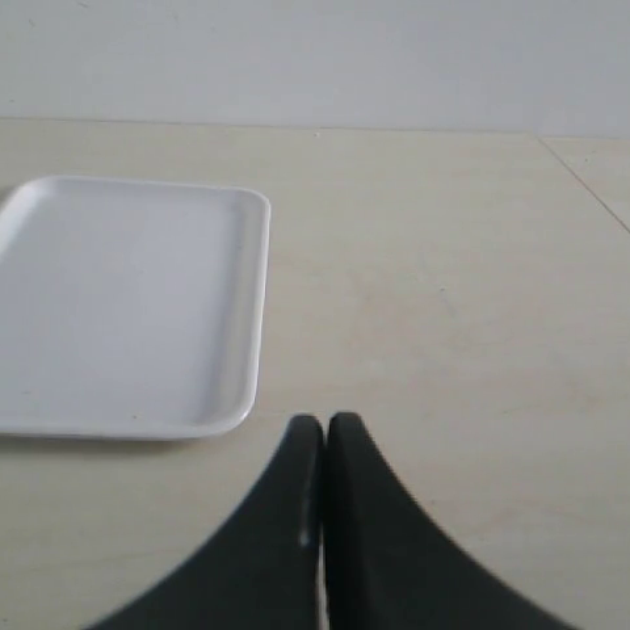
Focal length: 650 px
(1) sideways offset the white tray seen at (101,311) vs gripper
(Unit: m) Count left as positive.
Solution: 0.141
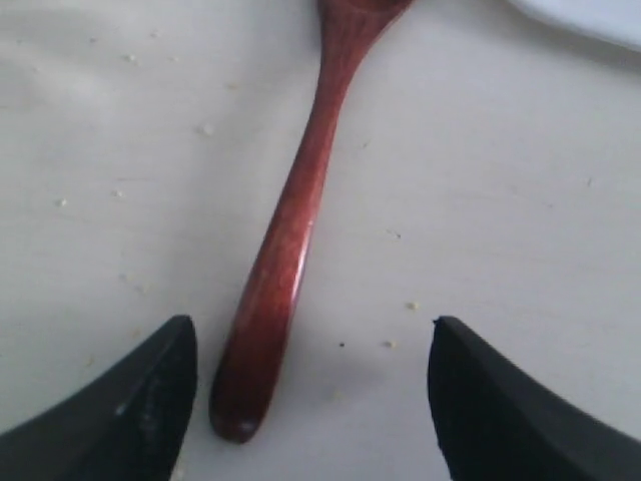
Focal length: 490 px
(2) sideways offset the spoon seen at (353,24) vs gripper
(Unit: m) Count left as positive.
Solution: -0.013
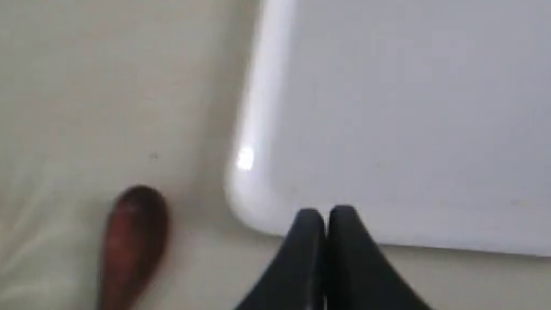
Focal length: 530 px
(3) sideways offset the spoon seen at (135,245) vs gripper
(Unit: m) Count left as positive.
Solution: 0.092
